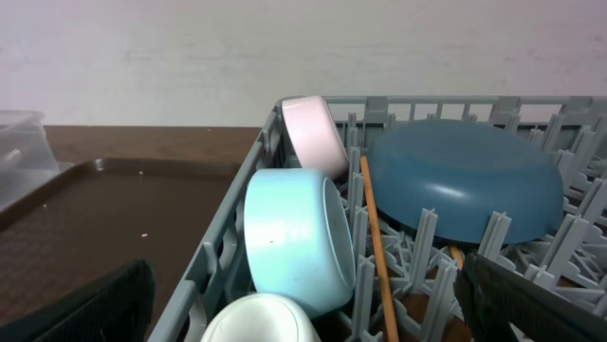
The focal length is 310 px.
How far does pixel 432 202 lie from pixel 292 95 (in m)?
0.39

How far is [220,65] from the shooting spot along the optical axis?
58.5cm

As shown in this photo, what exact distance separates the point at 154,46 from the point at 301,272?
567 mm

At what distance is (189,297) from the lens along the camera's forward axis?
6.95 inches

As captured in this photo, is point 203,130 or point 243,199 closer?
point 243,199

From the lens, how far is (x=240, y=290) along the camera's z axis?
25.3 cm

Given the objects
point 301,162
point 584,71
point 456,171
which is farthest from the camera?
point 584,71

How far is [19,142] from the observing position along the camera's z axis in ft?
1.33

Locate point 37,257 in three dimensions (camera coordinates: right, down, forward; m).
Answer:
(-0.288, 0.097, 0.333)

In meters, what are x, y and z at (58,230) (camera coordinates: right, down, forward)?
(-0.296, 0.074, 0.372)

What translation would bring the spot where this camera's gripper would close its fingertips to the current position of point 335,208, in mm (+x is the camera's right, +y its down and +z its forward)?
(26, -5, 139)

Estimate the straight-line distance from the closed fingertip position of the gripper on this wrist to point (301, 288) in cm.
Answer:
9.8

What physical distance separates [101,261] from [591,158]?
648 mm

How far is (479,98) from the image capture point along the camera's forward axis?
448mm

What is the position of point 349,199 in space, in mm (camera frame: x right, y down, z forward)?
(59, 36, 375)

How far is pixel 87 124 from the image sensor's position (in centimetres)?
68.4

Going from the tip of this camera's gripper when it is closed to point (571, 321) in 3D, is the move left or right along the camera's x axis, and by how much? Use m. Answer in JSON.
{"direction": "right", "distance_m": 0.054}

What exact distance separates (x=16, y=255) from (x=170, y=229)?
16.3 cm

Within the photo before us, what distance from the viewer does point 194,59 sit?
584 mm

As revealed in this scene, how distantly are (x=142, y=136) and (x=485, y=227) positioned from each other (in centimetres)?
61.2

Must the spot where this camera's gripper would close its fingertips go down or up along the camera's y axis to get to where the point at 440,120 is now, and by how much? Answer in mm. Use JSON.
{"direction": "up", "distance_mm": 95}

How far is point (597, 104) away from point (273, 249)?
520mm

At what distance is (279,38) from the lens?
1.802 ft

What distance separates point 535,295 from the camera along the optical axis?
0.224 feet

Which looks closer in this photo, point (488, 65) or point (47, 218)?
point (47, 218)

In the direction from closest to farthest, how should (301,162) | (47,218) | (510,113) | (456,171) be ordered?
(456,171), (301,162), (47,218), (510,113)
